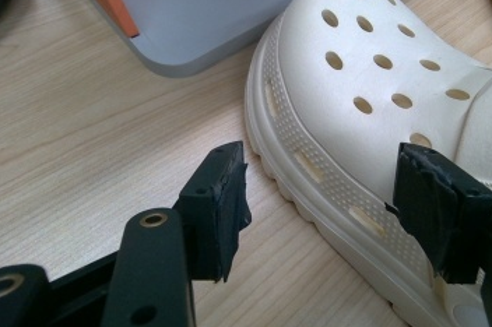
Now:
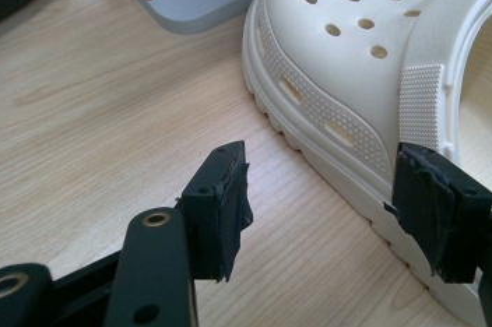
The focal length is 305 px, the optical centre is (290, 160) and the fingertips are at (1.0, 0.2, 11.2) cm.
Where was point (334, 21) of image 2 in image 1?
[364, 94]
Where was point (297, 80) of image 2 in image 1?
[317, 158]
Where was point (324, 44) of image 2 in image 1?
[354, 122]
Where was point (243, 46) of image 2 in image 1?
[248, 101]
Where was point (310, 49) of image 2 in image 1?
[337, 127]
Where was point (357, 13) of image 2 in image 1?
[390, 85]
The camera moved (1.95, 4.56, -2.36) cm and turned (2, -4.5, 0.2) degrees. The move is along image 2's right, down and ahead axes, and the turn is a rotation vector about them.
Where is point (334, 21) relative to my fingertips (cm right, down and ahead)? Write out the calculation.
Same point in image 1: (364, 94)
Lens distortion: small
Without the rotation = (364, 94) rotated by (-2, 4.5, -0.2) degrees = (389, 103)
Parallax in y = 103 - 21 = 82 px
Pixels from centre = 103 - 160 = -57 px
Depth = (focal length · move down - pixels from centre · move ahead) / parallax = (305 · 4.56 - (-57) · (-2.36)) / 82 = (1390.8 - 134.52) / 82 = 1256.28 / 82 = 15.3 cm
Right of the camera = (x - centre x) · depth / focal length = (334 - 290) · 15.3 / 305 = 2.2 cm
Down from the camera = (y - centre y) · depth / focal length = (21 - 160) · 15.3 / 305 = -7.0 cm
From the fingertips = (right, down, depth) - fingertips = (2.2, -7.0, 15.3) - (1.0, 0.2, 11.2) = (1.2, -7.2, 4.1) cm
If I closed now, would that point be between the fingertips? no
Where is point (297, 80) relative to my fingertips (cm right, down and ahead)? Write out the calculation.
Same point in image 1: (317, 158)
Lens distortion: small
Without the rotation = (317, 158) rotated by (-2, 4.5, -0.2) degrees = (341, 169)
Parallax in y = 169 - 80 = 89 px
Pixels from centre = 169 - 160 = 9 px
Depth = (focal length · move down - pixels from centre · move ahead) / parallax = (305 · 4.56 - 9 · (-2.36)) / 89 = (1390.8 - (-21.24)) / 89 = 1412.04 / 89 = 15.9 cm
Right of the camera = (x - centre x) · depth / focal length = (297 - 290) · 15.9 / 305 = 0.4 cm
Down from the camera = (y - centre y) · depth / focal length = (80 - 160) · 15.9 / 305 = -4.2 cm
From the fingertips = (right, down, depth) - fingertips = (0.4, -4.2, 15.9) - (1.0, 0.2, 11.2) = (-0.6, -4.4, 4.7) cm
If I closed now, would that point be between the fingertips? no
